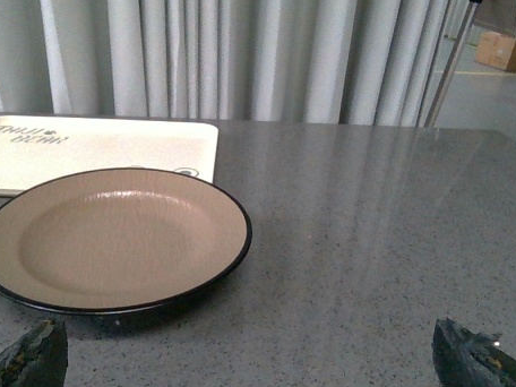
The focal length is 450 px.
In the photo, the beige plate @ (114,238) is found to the left of the gripper.
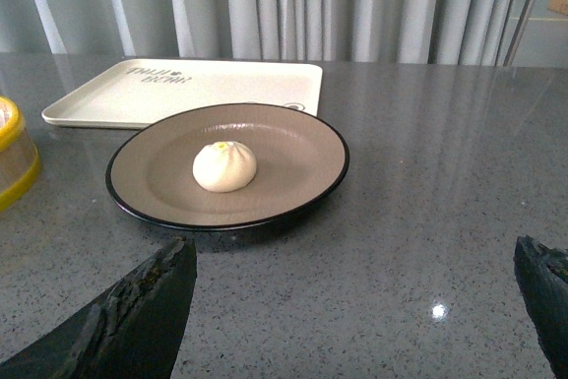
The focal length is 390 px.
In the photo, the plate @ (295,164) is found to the left of the gripper.
